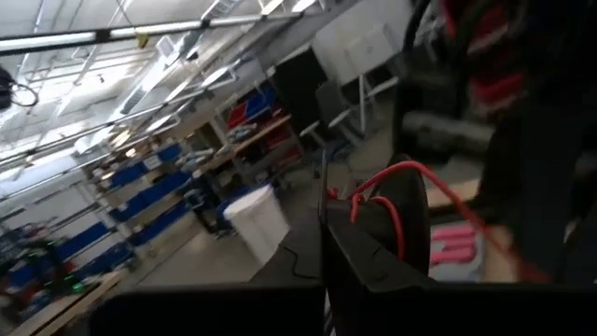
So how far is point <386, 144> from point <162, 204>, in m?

About 3.650 metres.

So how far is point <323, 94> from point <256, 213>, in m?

About 1.406 metres.

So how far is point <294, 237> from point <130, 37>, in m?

About 3.203 metres.

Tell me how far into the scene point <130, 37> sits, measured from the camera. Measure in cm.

About 264.3 centimetres.

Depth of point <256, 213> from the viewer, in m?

About 2.454 metres.

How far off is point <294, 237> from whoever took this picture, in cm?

About 7.9 centimetres.

